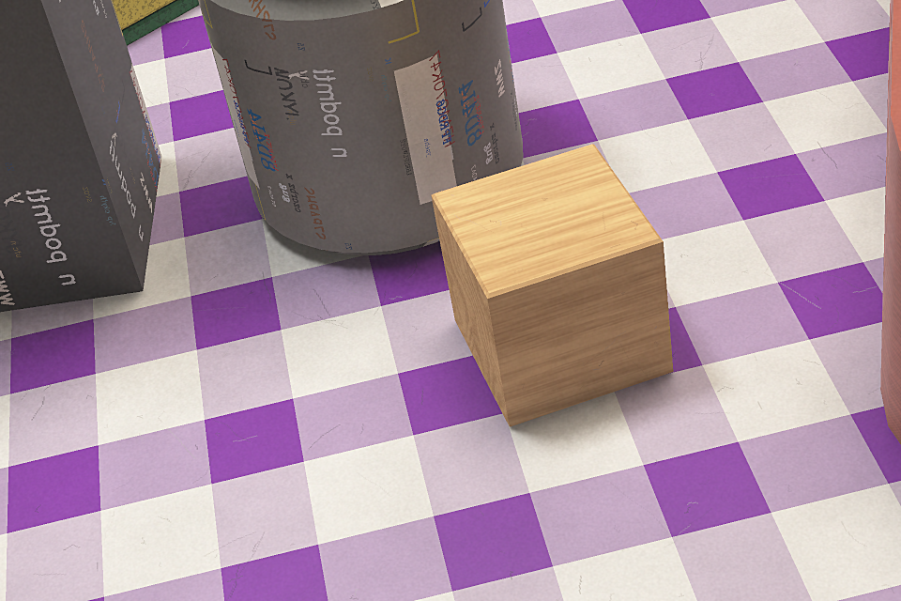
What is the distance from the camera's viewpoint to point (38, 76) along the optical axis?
0.43 meters

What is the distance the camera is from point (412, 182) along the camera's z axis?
45.1cm

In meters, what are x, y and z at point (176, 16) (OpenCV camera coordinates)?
(-0.098, -0.102, 0.591)

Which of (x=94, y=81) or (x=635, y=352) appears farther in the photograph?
(x=94, y=81)

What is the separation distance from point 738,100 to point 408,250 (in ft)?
0.38

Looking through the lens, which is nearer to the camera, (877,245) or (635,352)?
(635,352)

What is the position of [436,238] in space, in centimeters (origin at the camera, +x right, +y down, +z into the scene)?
(-0.4, -1.7, 46.6)

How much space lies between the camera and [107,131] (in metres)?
0.46

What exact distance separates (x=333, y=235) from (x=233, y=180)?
0.06 metres

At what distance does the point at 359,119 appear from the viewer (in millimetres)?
436

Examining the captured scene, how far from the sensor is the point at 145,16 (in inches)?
23.02

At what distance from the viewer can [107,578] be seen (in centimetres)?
39.6

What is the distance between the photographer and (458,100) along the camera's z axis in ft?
1.46

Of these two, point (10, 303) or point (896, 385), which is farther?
point (10, 303)

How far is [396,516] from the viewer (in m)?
0.40

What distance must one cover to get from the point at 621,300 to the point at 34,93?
0.533 ft

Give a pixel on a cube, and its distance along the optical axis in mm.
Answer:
(556, 283), 389 mm

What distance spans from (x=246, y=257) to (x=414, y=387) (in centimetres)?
8.0
